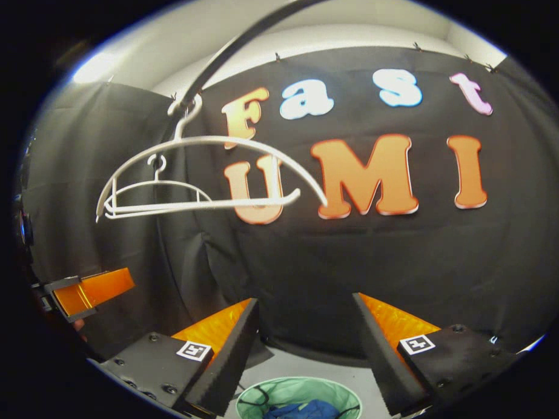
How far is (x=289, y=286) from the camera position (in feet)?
2.616

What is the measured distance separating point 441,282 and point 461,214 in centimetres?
30.7

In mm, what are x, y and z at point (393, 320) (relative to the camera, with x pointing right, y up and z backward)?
(71, -81, -89)

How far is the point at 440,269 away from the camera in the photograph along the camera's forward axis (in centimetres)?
50.0

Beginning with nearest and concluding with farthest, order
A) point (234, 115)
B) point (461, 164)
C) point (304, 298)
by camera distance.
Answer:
point (461, 164) → point (304, 298) → point (234, 115)

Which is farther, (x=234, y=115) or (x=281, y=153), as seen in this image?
(x=234, y=115)

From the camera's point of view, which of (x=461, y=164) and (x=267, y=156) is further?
(x=267, y=156)

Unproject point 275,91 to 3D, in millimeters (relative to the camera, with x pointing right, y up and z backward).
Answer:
(-37, 665, -801)

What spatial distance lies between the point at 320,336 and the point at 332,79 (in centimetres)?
138.1

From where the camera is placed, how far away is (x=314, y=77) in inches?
28.12

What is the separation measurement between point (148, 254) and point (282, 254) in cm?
63.7

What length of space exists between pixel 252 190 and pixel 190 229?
446 millimetres

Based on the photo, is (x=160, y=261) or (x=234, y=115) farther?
(x=234, y=115)

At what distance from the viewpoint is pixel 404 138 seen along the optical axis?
1.830 ft

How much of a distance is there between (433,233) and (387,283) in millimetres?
276

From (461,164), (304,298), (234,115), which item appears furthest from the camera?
(234,115)

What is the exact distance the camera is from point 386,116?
0.583 meters

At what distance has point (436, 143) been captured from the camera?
0.497 m

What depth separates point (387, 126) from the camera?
1.915 ft

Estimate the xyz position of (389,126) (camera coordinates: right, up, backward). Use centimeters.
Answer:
(39.8, 36.3, -58.1)

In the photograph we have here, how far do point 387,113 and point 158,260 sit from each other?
4.035 feet

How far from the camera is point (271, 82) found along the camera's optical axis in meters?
0.813

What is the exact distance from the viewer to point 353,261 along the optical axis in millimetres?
665
